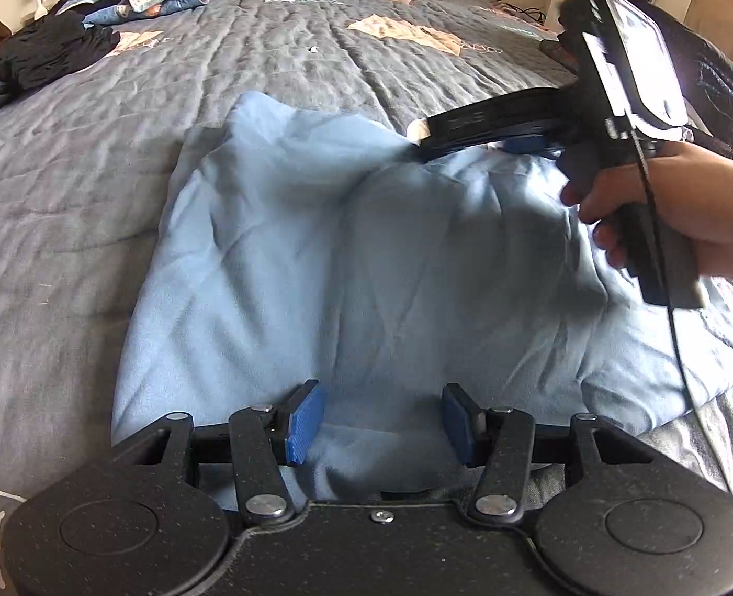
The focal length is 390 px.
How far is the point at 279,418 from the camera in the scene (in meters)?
0.10

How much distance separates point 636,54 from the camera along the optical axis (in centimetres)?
11.8

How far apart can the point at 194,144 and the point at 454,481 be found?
248 mm

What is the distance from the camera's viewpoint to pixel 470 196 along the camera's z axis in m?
0.21

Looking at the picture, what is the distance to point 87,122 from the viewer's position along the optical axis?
252 mm

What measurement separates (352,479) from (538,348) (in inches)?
3.95

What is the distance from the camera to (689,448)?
0.14 meters

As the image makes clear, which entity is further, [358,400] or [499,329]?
[499,329]

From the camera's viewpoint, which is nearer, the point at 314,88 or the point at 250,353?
the point at 250,353

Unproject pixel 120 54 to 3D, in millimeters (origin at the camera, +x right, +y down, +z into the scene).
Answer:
(-344, -334, 382)

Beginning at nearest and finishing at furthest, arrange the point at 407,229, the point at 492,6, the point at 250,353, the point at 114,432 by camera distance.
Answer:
1. the point at 114,432
2. the point at 250,353
3. the point at 407,229
4. the point at 492,6

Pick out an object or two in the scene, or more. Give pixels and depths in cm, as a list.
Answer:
- grey-blue bedspread (58, 188): 19.7 cm
- light blue garment (320, 267): 17.4 cm

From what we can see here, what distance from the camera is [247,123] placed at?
0.22 metres

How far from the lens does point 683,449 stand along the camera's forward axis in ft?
0.44

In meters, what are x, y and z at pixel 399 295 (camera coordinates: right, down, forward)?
(0.015, -0.001, 0.171)

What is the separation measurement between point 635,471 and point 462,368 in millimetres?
97

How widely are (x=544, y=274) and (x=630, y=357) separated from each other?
6.6 centimetres

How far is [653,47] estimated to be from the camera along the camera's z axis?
121mm
